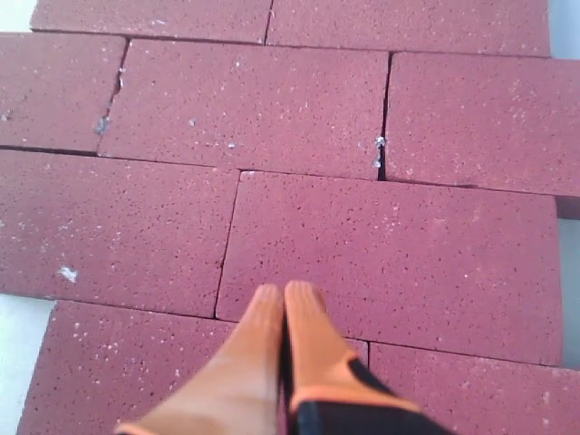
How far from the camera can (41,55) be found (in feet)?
1.401

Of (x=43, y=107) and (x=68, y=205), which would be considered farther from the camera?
(x=43, y=107)

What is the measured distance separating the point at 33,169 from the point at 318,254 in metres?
0.257

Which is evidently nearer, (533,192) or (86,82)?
(533,192)

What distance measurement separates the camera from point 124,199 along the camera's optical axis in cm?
36.8

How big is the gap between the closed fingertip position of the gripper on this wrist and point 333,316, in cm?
20.7

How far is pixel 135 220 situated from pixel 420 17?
0.969ft

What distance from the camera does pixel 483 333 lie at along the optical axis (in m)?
0.303

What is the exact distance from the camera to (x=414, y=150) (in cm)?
35.2

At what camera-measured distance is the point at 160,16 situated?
42.4cm

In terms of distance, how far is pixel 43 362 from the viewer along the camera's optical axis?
33.1 centimetres

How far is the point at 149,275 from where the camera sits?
1.131ft

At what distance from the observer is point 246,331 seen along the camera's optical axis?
9.0cm

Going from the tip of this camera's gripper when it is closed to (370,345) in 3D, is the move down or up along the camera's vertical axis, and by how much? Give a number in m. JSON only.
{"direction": "down", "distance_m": 0.069}

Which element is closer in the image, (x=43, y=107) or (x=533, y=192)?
(x=533, y=192)

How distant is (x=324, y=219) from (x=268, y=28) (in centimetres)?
18.7

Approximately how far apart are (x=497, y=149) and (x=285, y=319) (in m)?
0.300

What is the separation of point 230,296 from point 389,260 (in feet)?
0.393

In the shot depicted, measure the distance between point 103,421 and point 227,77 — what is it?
0.284 metres

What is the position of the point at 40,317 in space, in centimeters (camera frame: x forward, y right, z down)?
(39.4, -21.7, 10.3)

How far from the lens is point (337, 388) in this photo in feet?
0.235

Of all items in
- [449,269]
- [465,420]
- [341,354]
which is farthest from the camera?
[449,269]

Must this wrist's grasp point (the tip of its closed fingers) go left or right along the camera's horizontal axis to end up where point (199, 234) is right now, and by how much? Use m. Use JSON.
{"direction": "left", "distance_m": 0.069}

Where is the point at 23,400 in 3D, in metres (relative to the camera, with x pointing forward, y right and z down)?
(0.373, -0.220, 0.166)

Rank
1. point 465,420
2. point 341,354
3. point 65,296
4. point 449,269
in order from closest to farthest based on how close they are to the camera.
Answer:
point 341,354
point 465,420
point 449,269
point 65,296

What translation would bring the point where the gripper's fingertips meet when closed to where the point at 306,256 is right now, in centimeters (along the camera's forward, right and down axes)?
(21.4, 1.4, 1.1)

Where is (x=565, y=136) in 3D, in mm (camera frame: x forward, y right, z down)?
(340, 208, -47)
